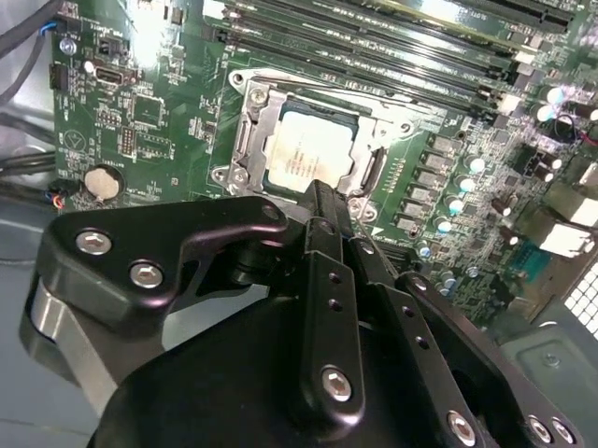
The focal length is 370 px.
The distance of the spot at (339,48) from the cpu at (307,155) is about 58 mm.
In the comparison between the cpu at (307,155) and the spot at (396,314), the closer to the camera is the spot at (396,314).
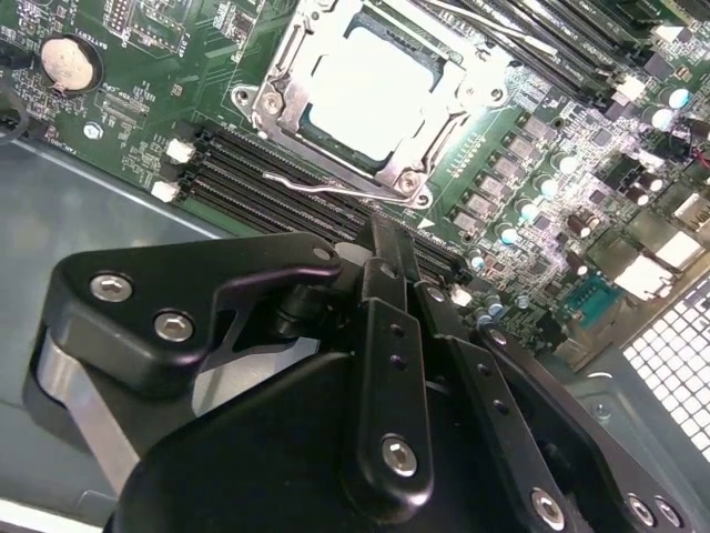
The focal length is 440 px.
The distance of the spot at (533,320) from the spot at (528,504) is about 206 mm.
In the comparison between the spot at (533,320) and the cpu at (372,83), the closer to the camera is the cpu at (372,83).
